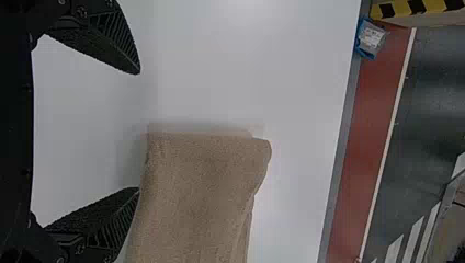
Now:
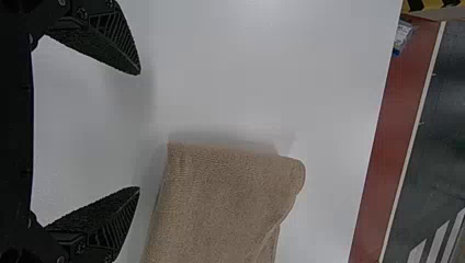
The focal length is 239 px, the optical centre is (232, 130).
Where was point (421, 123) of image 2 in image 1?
[396, 123]
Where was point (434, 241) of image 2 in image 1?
[411, 237]
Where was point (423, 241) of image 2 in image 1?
[400, 237]
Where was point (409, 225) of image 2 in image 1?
[387, 221]
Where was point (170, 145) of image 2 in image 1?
[150, 129]
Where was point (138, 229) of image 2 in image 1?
hidden
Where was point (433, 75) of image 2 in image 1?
[406, 78]
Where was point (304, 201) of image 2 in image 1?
[277, 187]
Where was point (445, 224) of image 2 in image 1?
[420, 219]
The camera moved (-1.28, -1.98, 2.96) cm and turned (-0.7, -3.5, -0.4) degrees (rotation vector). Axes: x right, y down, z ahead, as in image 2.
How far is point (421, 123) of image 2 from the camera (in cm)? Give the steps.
In image 1: (396, 123)
Lens distortion: small
With the camera's turn undone = (396, 123) rotated by (0.7, 3.5, 0.4) degrees = (419, 121)
Shift in x = 419 - 421 = -2 px, too small to triangulate
Estimated depth ≈ 256.5 cm
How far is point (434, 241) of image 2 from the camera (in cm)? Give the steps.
In image 1: (411, 237)
Lens distortion: small
With the camera's turn undone = (411, 237) rotated by (0.7, 3.5, 0.4) degrees = (433, 240)
Shift in x = 433 - 434 = -1 px, too small to triangulate
Estimated depth ≈ 405.0 cm
